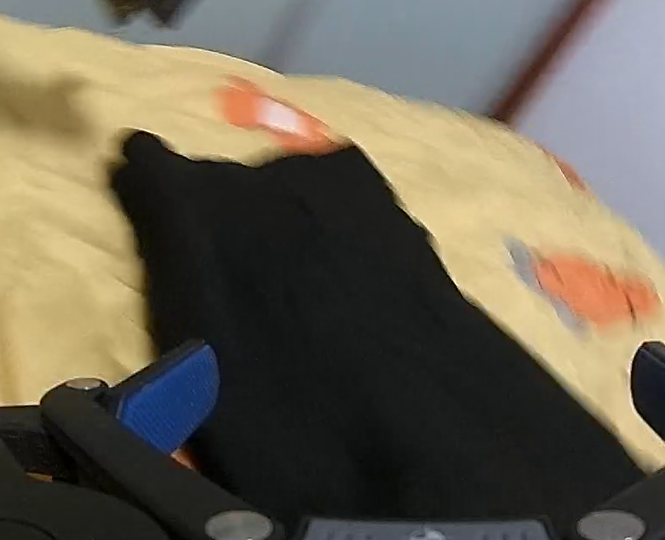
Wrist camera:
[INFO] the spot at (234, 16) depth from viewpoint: 65 cm
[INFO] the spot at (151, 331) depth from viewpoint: 21 cm
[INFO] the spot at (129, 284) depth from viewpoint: 22 cm
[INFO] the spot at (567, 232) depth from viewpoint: 54 cm
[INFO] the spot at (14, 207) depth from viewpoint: 21 cm
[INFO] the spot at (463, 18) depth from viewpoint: 95 cm
